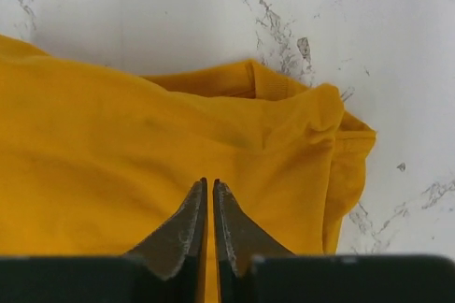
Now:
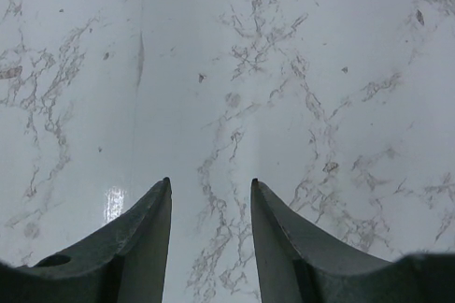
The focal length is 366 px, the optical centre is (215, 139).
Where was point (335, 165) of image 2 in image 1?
hidden
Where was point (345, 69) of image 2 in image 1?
[402, 166]
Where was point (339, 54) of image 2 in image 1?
[395, 146]
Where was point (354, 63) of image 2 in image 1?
[415, 157]
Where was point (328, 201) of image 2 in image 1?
out of view
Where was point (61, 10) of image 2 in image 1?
hidden
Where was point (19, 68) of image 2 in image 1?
out of view
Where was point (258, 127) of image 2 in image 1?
hidden
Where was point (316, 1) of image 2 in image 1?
[366, 69]
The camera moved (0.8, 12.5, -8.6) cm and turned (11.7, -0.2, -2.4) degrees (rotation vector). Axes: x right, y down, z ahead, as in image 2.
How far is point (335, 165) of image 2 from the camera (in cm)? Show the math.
Same point in image 1: hidden, so can't triangulate
Depth by eye ≈ 29.3 cm
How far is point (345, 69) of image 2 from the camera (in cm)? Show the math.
Same point in image 1: (402, 166)
Lens distortion: small
With the camera's turn undone = (402, 166) rotated by (-11.7, 0.2, 2.4) degrees = (408, 252)
Shift in y = 252 - 69 = 183 px
Pixels from centre = 252 - 139 = 113 px
Depth = (focal length · move down - pixels from centre · move ahead) / shift = (366 · 12.5 - 113 · (-8.6)) / 183 = (4575 - (-971.8)) / 183 = 5546.8 / 183 = 30.3 cm
